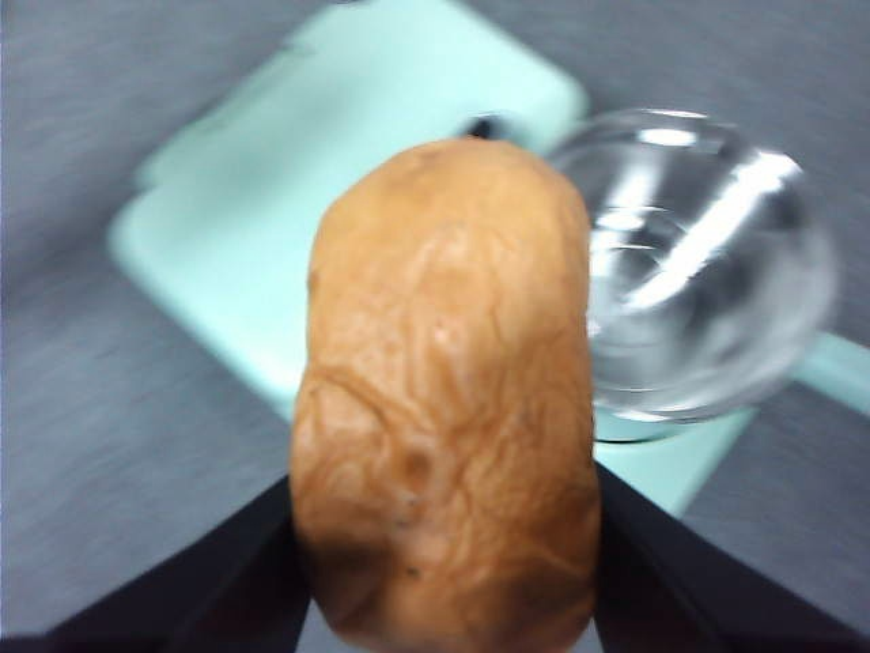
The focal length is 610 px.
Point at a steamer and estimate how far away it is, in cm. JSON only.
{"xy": [692, 271], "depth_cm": 34.0}
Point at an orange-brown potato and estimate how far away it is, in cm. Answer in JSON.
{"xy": [450, 408], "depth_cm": 7.9}
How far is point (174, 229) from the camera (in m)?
0.35
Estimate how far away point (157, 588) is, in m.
0.07
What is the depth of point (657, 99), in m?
0.48
